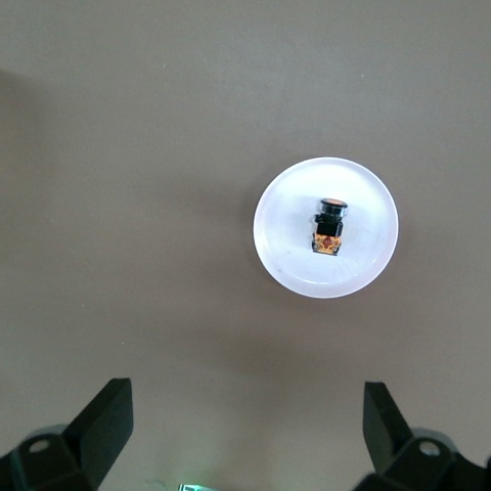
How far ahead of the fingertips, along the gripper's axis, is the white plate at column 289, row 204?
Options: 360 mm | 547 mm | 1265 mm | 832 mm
360 mm
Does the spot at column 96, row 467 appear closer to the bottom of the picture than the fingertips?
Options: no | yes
yes
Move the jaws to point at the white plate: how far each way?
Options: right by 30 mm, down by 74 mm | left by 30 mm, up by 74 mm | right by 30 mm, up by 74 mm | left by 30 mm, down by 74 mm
right by 30 mm, up by 74 mm
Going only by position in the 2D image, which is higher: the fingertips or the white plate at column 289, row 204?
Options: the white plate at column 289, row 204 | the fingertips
the white plate at column 289, row 204
